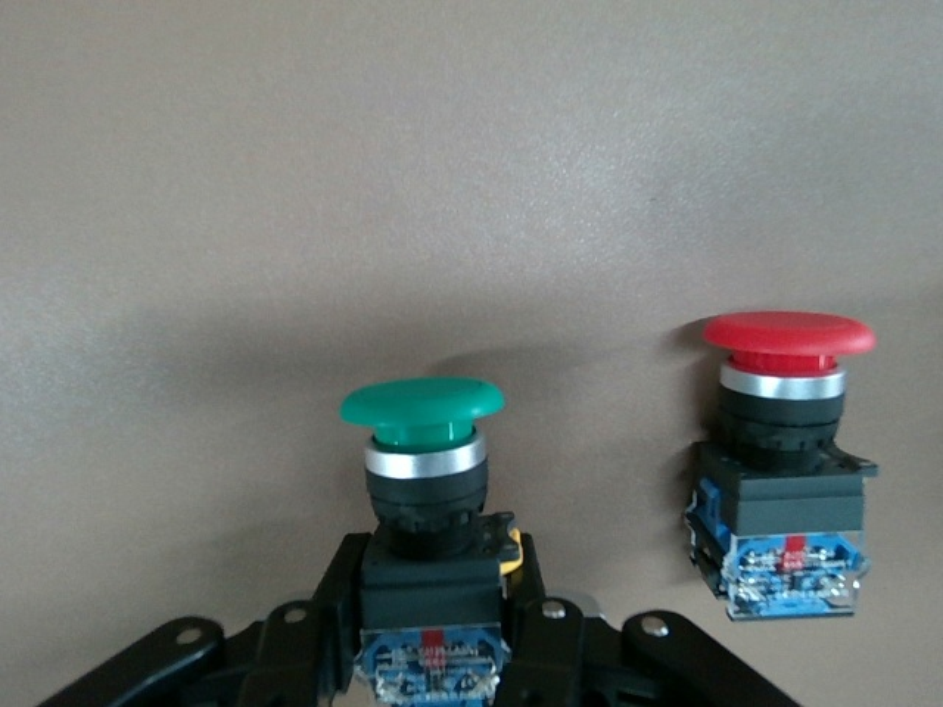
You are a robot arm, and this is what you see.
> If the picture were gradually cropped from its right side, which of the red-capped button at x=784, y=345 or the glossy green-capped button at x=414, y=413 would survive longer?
The glossy green-capped button.
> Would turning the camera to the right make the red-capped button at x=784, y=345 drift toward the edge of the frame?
No.
